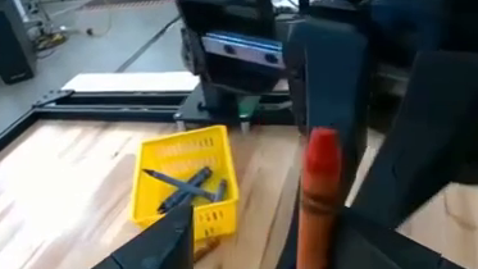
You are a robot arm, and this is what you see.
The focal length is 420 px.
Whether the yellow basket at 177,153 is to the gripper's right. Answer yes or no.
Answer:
No
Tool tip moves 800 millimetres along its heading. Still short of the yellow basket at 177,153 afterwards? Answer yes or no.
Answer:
No
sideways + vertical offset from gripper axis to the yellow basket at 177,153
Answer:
Left: 80 millimetres; down: 129 millimetres
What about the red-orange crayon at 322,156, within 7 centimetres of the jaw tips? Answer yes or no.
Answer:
Yes
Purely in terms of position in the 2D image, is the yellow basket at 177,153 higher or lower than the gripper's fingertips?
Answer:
Higher
